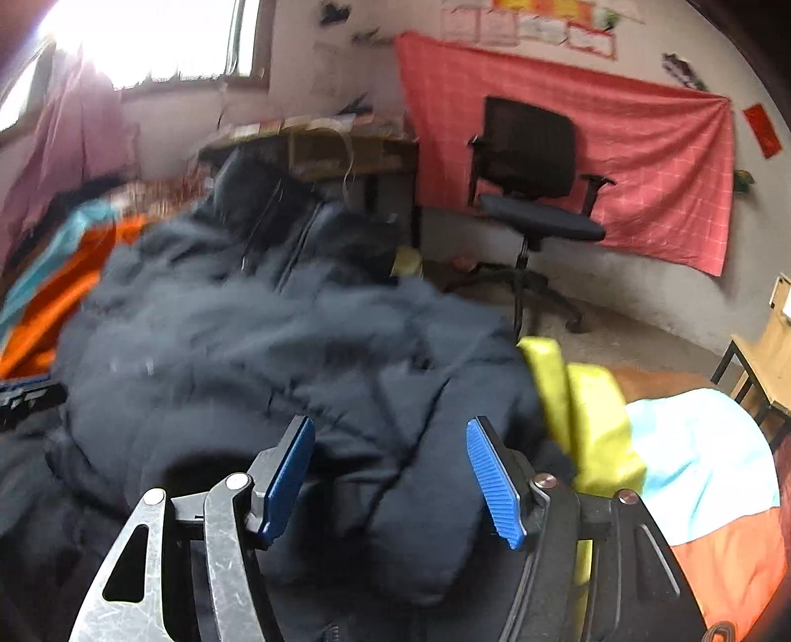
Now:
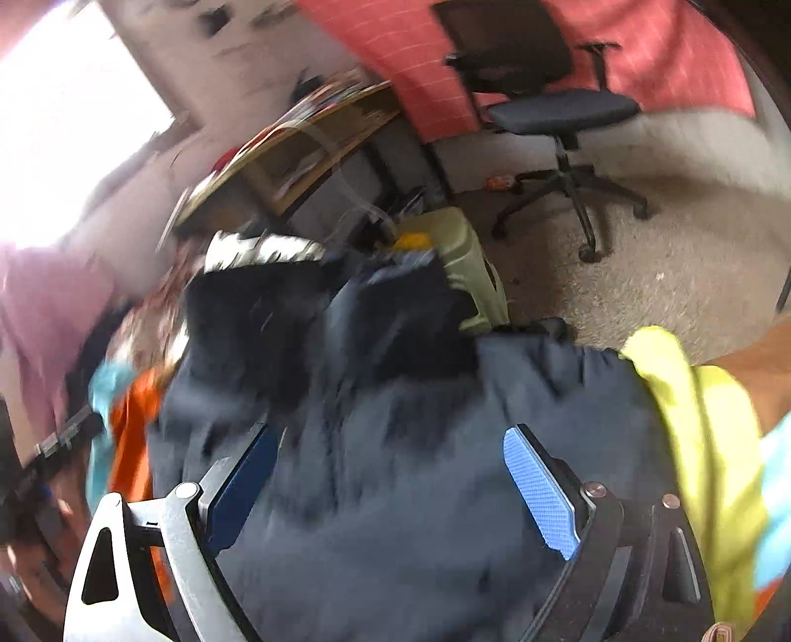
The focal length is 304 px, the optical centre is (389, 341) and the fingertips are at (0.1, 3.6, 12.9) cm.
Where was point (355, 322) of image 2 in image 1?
[332, 224]
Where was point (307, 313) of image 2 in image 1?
[305, 206]
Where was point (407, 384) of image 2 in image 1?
[346, 267]
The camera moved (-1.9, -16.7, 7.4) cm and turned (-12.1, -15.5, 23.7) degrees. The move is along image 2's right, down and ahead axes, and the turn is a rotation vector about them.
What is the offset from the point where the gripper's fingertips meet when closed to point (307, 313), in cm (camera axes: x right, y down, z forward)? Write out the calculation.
Match in image 1: (305, 206)
Lens distortion: too large to triangulate
Depth ≈ 24.4 cm
Right of the camera ≈ -6.8 cm
Down from the camera ≈ -2.3 cm
From the fingertips = (right, down, depth) - fingertips = (-6.8, -2.3, 24.4) - (0.1, 3.6, 12.9) = (-6.9, -5.9, 11.5) cm
If I closed now, would that point be between the fingertips? no
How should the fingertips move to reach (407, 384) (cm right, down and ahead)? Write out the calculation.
Match in image 1: (346, 267)
Lens distortion: small
Corrected for the turn = (346, 267) rotated by (12.1, 15.5, -23.7) degrees = (385, 206)
Disparity in y = 206 - 384 = -178 px
Pixels from centre = 206 - 341 = -135 px
Depth = (focal length · move down - pixels from centre · move ahead) / disparity = (304 · (-16.7) - (-135) · 7.4) / (-178) = (-5076.8 - (-999)) / (-178) = -4077.8 / (-178) = 22.9 cm
Right of the camera = (x - centre x) · depth / focal length = (407 - 389) · 22.9 / 304 = 1.4 cm
Down from the camera = (y - centre y) · depth / focal length = (384 - 341) · 22.9 / 304 = 3.2 cm
From the fingertips = (right, down, depth) - fingertips = (1.4, 3.2, 22.9) - (0.1, 3.6, 12.9) = (1.3, -0.4, 10.0) cm
If I closed now, would that point be between the fingertips? no
